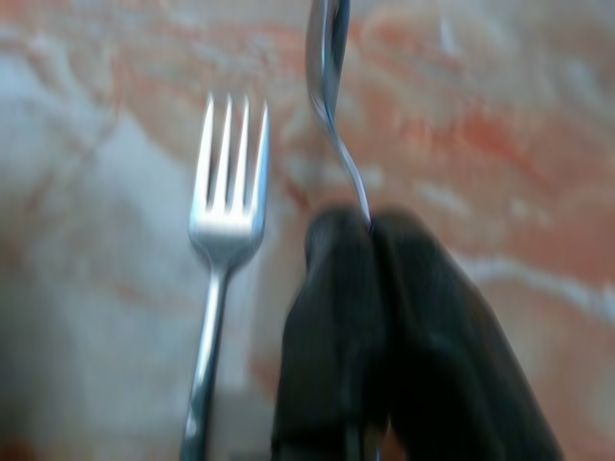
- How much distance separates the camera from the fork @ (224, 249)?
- Approx. 0.117m
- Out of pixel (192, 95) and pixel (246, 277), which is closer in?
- Pixel (246, 277)
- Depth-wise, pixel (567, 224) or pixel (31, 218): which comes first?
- Pixel (31, 218)
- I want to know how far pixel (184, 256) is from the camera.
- Approx. 0.116m
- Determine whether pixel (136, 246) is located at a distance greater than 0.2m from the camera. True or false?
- False
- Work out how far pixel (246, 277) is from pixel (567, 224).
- Approx. 0.128m
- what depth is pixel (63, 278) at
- Approx. 0.107m
